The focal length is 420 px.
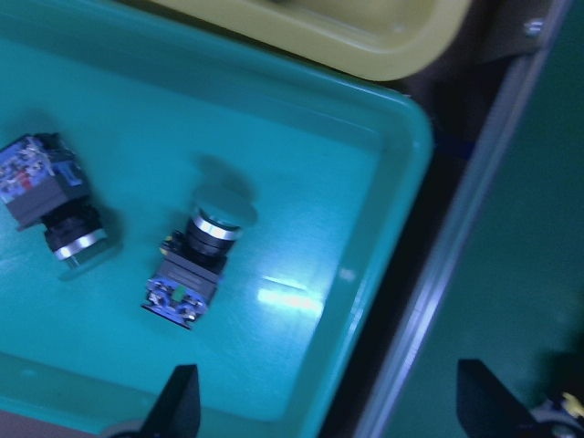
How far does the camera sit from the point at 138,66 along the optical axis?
23.0cm

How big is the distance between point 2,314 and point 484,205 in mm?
291

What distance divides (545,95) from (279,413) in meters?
0.247

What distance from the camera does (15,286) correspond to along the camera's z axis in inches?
10.46

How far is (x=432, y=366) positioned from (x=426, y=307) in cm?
3.1

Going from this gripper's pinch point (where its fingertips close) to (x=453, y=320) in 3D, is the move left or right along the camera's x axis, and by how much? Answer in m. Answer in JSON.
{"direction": "right", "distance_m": 0.062}

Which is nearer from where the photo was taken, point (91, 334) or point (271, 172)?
point (271, 172)

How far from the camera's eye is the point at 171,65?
22.7 cm

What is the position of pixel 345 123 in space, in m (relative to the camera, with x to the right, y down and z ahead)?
(0.029, -0.053, 0.235)

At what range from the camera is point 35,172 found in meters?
0.218

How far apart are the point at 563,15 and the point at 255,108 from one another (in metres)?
0.145

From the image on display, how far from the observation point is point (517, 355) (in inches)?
7.93

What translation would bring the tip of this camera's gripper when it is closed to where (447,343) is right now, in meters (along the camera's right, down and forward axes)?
(0.061, 0.001, 0.041)

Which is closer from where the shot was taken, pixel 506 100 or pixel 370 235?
pixel 506 100

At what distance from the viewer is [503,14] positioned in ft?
0.682

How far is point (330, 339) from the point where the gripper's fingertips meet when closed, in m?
0.102

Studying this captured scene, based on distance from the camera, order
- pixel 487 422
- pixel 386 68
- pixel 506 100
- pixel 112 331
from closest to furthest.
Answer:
pixel 487 422 → pixel 506 100 → pixel 386 68 → pixel 112 331

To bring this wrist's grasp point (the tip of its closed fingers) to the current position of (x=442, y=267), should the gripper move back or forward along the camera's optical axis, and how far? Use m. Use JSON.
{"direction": "forward", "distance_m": 0.036}

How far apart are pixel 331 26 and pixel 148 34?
9.0cm

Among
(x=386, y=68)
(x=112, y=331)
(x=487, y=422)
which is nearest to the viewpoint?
(x=487, y=422)

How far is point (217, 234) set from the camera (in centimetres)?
22.7

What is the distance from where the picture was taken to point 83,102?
0.236 metres

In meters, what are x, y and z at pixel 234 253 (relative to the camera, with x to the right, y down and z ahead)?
(-0.037, 0.021, 0.261)

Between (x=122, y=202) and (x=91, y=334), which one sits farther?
(x=91, y=334)

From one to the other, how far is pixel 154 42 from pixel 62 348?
0.203 meters

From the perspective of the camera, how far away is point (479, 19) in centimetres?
22.4

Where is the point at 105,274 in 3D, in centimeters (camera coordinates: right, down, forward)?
(-11.7, 3.4, 26.4)
